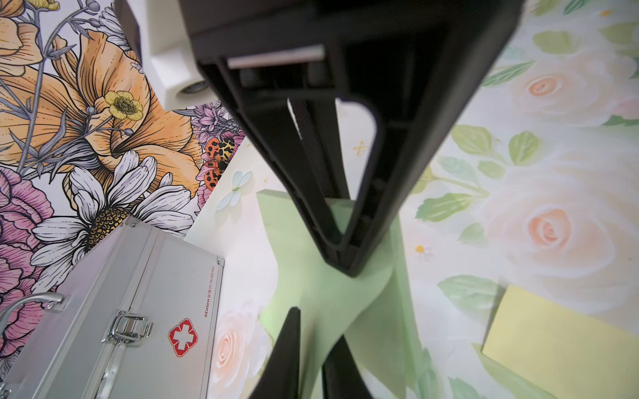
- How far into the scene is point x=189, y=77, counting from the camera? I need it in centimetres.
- 9.5cm
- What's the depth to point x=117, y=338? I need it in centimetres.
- 23.6cm
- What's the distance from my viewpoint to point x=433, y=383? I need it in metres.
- 0.171m
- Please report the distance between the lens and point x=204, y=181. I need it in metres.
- 0.602m
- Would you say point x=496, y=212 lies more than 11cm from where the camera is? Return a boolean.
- true
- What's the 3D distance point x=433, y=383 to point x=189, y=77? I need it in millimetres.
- 245mm
